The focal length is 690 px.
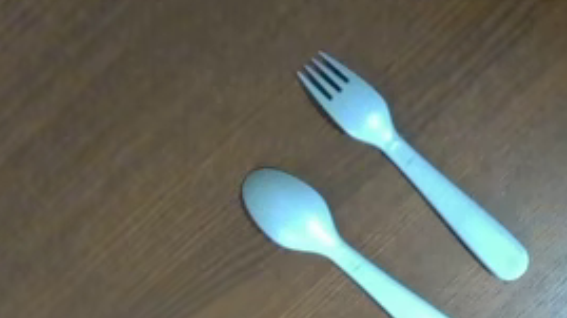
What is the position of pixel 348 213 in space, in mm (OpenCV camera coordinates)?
(36, 29, 363)

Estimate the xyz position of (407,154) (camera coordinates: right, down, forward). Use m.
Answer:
(0.066, -0.002, 0.360)

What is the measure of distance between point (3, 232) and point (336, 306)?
0.174 meters

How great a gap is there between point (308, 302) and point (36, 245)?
0.466 ft

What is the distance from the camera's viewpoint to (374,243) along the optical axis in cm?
36.2

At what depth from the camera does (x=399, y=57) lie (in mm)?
364

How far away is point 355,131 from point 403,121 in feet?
0.091

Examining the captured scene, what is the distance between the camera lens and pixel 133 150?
0.369 m

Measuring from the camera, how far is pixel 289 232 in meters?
0.357

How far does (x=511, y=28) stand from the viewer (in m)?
0.362

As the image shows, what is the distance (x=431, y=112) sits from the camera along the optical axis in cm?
36.3

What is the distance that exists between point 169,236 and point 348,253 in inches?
3.68

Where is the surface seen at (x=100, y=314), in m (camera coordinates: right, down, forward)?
(-0.094, 0.082, 0.368)

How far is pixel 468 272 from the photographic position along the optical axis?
0.360 metres

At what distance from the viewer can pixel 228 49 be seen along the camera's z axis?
36.9 centimetres

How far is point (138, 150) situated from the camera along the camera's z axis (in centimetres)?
36.9

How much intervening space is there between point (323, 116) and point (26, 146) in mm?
150

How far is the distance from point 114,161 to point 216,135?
0.053m
